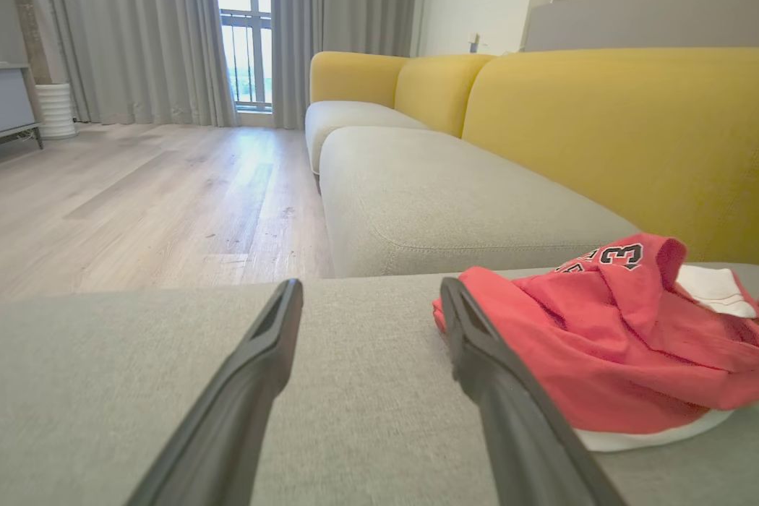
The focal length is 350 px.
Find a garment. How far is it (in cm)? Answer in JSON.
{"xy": [629, 347], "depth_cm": 21.2}
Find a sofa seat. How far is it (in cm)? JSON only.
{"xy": [442, 195], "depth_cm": 67.3}
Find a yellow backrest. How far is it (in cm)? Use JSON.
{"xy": [650, 137], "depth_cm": 70.6}
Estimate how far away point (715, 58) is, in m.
0.61
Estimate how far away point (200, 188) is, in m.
1.71
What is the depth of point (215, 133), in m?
2.94
